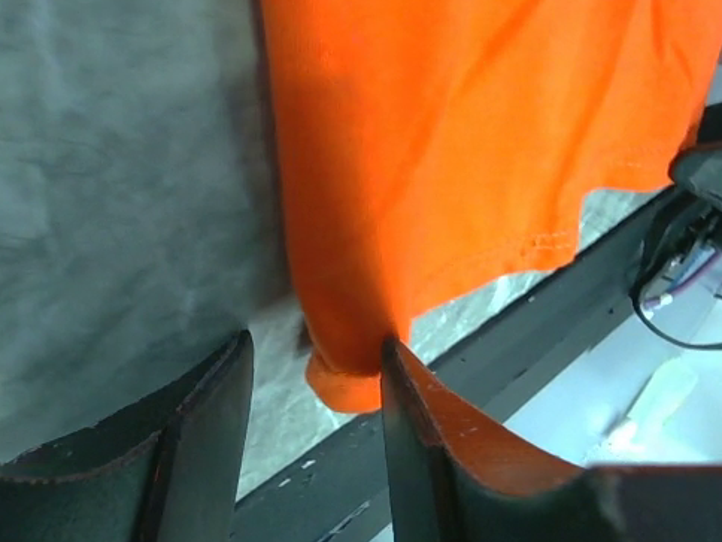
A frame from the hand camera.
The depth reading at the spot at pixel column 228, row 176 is 11.7 cm.
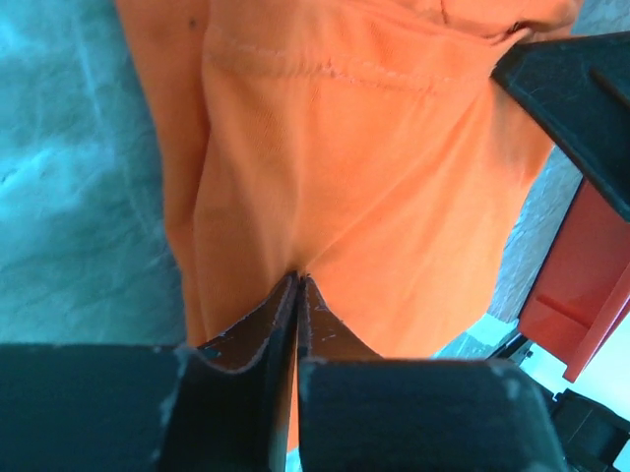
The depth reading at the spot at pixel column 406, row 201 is 16.4 cm.
